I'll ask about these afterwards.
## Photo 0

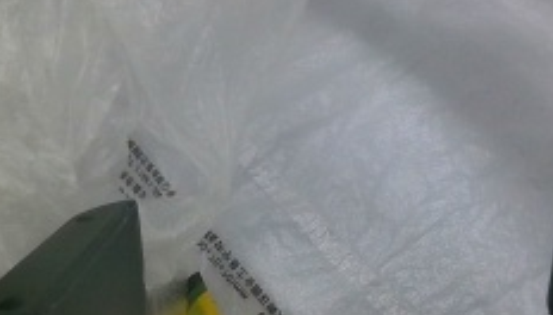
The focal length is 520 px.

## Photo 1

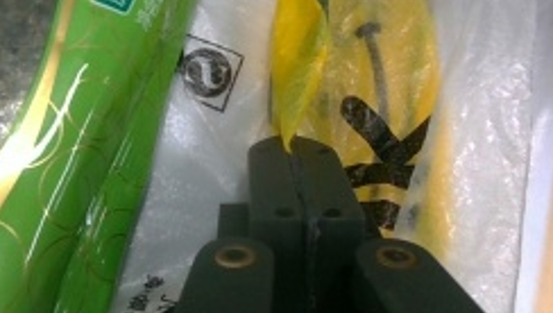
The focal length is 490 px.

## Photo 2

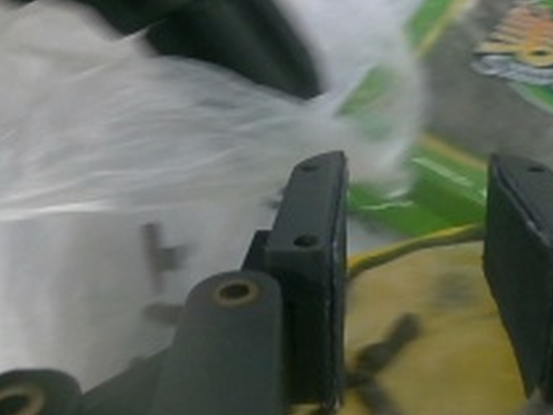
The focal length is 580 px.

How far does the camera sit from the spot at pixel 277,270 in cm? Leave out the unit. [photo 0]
17.0
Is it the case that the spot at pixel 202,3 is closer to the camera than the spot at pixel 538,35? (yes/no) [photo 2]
Yes.
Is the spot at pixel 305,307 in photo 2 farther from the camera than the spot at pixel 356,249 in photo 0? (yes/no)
No.
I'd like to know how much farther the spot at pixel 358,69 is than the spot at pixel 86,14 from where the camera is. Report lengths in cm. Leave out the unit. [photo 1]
2.6
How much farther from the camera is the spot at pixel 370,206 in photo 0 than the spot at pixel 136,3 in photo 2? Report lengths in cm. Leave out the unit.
6.1
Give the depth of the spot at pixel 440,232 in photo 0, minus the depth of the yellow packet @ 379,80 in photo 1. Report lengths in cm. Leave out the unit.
3.3
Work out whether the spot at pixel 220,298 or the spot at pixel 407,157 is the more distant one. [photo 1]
spot at pixel 407,157
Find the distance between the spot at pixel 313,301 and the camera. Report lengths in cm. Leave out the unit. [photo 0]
16.4
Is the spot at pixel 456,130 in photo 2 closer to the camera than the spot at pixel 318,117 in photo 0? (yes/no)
Yes.
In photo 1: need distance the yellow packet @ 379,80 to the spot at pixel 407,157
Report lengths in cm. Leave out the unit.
2.2
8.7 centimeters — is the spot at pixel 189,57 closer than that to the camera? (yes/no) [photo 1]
No.
